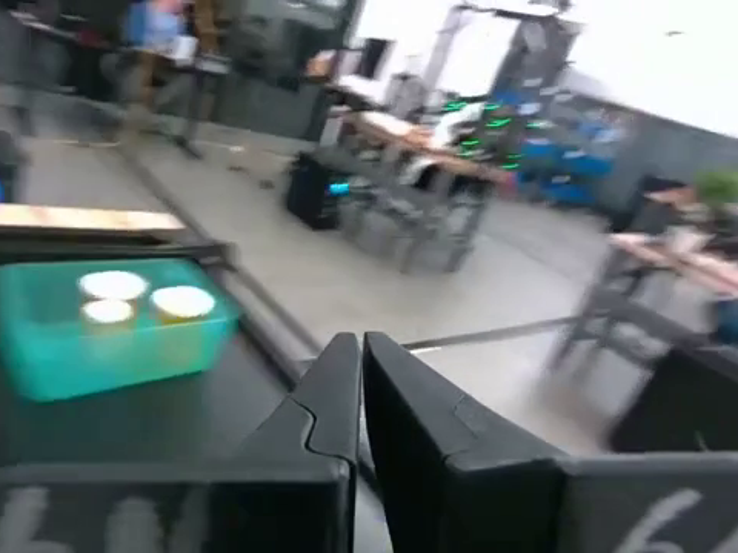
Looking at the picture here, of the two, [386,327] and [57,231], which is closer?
[57,231]

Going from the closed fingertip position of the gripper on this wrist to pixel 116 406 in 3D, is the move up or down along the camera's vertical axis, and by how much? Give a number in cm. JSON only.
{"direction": "down", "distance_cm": 9.4}

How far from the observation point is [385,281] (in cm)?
315.9

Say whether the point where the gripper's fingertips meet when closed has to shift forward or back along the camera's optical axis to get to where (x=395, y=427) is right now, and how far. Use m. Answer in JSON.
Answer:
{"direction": "back", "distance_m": 0.026}

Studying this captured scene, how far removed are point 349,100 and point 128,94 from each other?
185.7 centimetres

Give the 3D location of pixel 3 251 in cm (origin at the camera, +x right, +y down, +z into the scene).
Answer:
(-41.2, -2.9, 52.6)

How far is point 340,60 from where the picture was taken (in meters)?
4.249

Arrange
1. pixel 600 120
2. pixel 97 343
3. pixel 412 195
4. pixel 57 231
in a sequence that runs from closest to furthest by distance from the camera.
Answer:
pixel 97 343 < pixel 57 231 < pixel 412 195 < pixel 600 120

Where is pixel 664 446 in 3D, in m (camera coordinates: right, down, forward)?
(1.202, 0.695, 2.168)

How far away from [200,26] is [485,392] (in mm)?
3784

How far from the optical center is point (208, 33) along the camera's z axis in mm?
4174

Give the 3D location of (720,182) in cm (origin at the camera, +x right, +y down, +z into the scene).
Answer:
(163.9, -44.5, 250.1)

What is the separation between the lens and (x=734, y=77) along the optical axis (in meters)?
4.335

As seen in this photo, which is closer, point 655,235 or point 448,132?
point 655,235

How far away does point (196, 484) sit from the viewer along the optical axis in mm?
35

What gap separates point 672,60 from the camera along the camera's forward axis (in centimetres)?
455.7

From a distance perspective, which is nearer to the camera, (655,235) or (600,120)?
(655,235)

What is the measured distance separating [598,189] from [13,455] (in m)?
5.540

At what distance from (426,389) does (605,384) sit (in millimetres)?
3124

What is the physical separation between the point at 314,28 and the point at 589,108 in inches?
110.55

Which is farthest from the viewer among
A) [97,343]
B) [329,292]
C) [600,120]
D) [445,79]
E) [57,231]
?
[600,120]

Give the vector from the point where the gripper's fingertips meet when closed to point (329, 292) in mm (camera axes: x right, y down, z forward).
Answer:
(-222, 69, 2634)

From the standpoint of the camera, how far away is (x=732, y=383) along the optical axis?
6.640 feet

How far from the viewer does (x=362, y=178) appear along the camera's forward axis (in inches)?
140.89

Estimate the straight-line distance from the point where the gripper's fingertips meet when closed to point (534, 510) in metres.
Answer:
0.068

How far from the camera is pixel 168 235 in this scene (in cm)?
70.6

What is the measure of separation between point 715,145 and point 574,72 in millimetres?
1379
